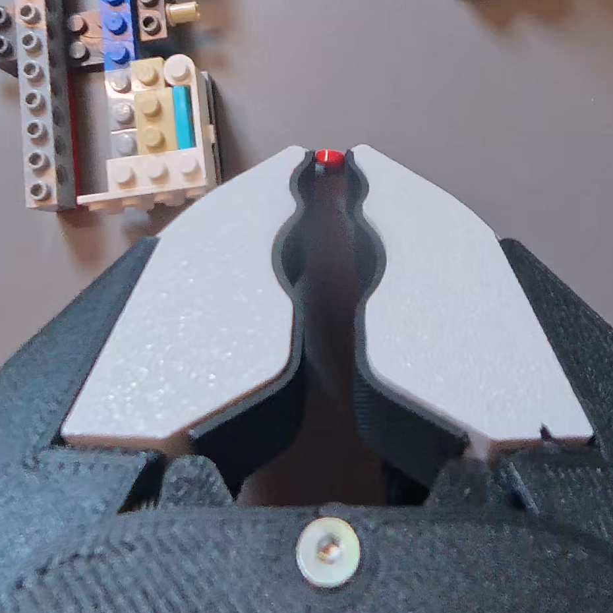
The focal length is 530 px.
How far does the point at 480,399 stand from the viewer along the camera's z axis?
0.07m

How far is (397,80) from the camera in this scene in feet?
0.45

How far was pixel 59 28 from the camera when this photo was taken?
0.14 m

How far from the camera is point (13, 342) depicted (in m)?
0.15

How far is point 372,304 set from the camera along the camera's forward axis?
0.08 metres

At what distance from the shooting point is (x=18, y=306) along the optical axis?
15.3 cm
